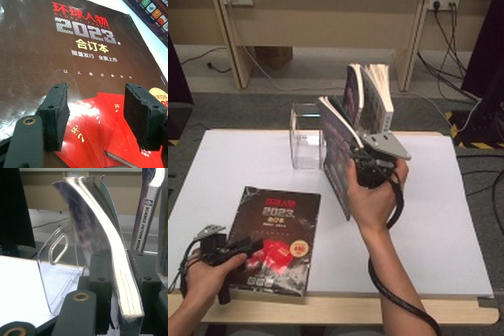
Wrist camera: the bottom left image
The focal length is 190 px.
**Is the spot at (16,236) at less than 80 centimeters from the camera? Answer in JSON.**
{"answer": false}

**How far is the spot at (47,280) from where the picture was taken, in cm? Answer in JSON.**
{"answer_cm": 35.5}

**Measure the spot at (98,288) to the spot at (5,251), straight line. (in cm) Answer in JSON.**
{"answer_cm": 176.2}

